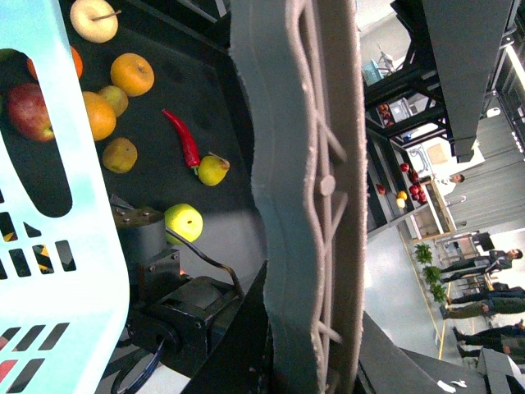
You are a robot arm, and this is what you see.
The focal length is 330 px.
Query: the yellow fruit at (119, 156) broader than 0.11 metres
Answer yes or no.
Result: no
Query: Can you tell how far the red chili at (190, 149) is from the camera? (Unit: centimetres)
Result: approximately 72.8 centimetres
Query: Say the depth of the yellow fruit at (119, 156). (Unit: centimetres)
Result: approximately 54.8 centimetres
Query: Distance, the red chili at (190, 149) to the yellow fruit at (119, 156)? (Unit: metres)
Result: approximately 0.201 metres
